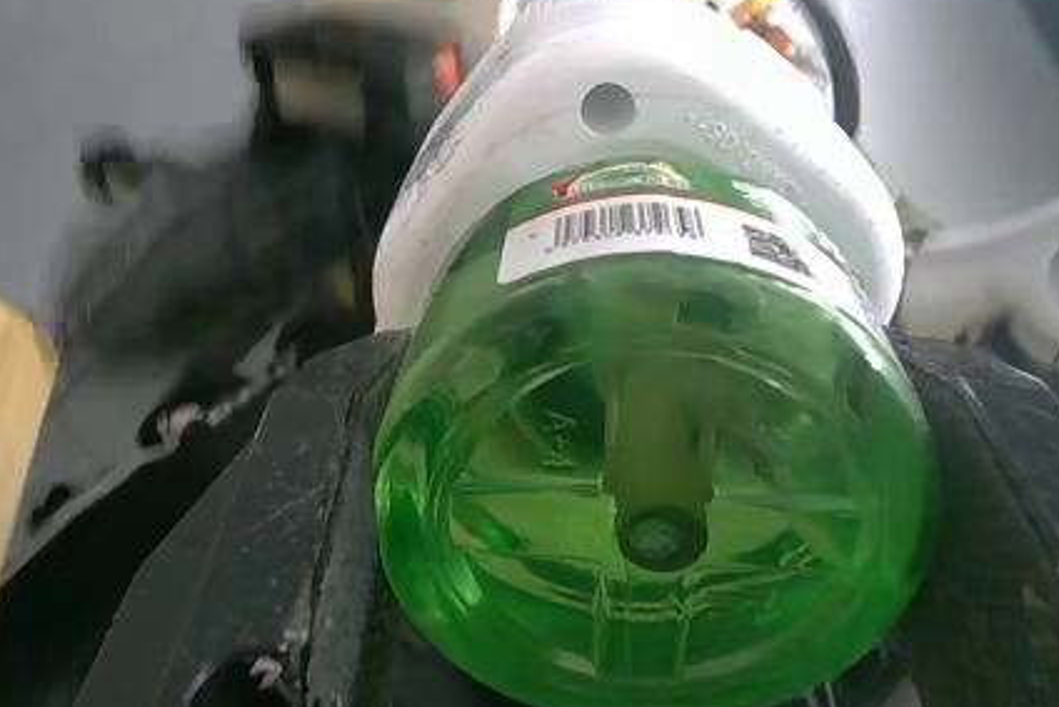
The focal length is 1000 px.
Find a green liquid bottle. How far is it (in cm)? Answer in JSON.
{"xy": [655, 468], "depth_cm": 7.6}
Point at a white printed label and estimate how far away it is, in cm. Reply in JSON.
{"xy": [610, 226], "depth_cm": 7.7}
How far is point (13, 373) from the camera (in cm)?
50.9
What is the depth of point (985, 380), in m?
0.08
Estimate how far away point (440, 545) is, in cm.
7.8
